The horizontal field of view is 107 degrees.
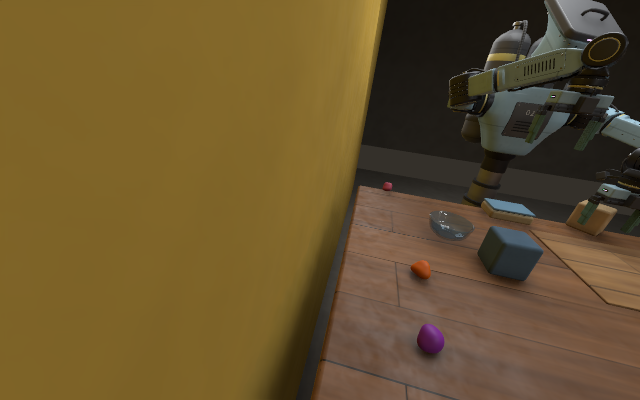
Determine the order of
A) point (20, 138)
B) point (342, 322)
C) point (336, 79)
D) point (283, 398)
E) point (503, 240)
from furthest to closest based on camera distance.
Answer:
point (283, 398), point (503, 240), point (336, 79), point (342, 322), point (20, 138)

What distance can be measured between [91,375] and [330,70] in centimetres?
44.6

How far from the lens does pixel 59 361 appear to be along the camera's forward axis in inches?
3.25

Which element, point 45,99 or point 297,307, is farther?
point 297,307

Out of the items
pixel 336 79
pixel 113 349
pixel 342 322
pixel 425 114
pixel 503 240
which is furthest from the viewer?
pixel 425 114

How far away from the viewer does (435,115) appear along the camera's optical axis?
494.0 centimetres

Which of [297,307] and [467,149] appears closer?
[297,307]

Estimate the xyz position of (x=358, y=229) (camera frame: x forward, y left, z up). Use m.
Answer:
(0.662, -0.106, -0.081)

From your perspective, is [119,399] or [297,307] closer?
[119,399]

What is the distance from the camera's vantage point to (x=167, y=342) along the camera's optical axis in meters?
0.136

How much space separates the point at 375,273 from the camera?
51.2cm

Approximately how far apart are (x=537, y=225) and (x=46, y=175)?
3.617ft

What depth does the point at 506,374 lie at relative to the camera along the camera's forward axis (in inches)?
13.82

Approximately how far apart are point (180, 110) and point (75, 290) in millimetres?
81

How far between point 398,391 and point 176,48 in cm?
41.6

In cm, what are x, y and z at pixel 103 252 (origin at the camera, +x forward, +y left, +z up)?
(9.0, 8.1, -2.0)

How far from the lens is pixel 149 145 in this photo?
0.100 metres

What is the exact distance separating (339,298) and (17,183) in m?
0.437

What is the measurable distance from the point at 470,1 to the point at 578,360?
5663 millimetres

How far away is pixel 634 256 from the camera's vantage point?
2.248ft

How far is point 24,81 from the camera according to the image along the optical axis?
6.2 centimetres

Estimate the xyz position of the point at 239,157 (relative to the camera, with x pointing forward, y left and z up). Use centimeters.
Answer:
(17.3, 5.8, 3.1)

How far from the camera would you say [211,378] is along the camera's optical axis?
0.199m
